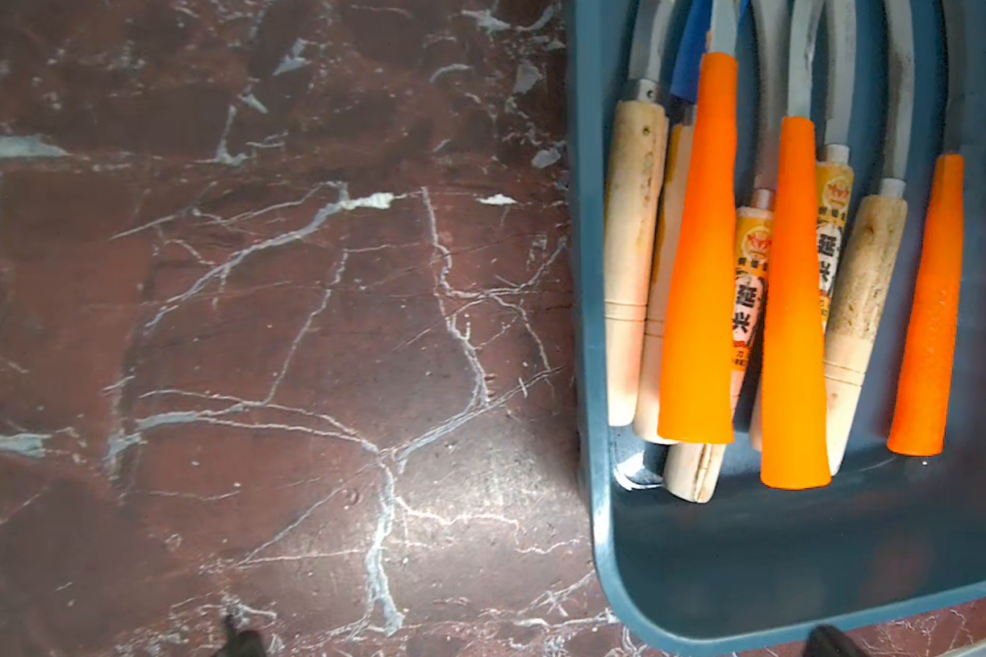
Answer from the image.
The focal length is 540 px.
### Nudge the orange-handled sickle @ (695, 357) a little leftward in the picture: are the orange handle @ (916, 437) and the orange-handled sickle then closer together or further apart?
Further apart

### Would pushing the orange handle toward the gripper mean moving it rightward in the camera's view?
No

